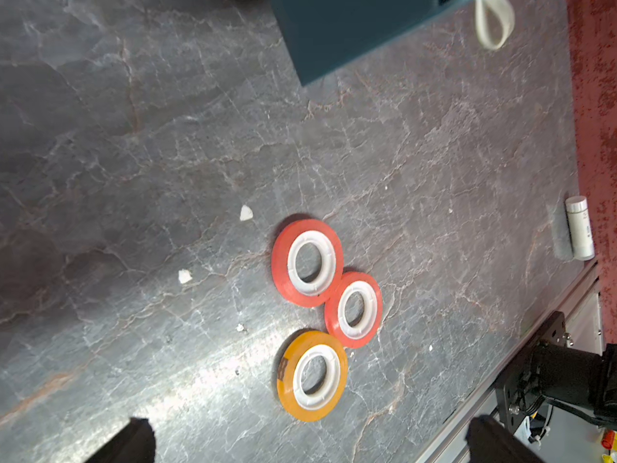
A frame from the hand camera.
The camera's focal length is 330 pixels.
Question: How far ahead of your fingertips is the roll at <309, 407>, counting only the way the gripper faces? Reply in plain English.
Answer: Looking down the gripper's axis, the fingertips are behind the roll at <309, 407> by 8.7 cm.

